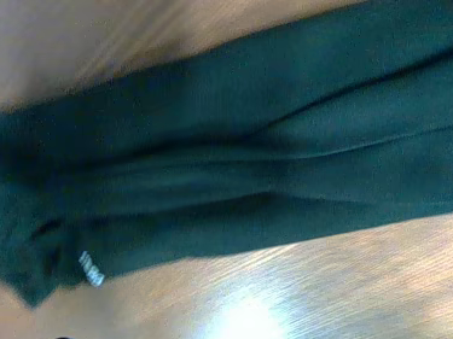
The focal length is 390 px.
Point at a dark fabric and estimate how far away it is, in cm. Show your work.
Pixel: (390, 112)
Endpoints: (280, 27), (320, 235)
Span in the image = sqrt((320 - 280)**2 + (235 - 27)**2) = 212 px
Physical span ~ 13.1 cm
Depth = focal length * physical span / span in the image = 390 * 13.1 / 212 = 24.1 cm
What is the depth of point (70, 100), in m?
0.321
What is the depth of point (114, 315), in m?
0.406
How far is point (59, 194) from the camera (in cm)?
32.1
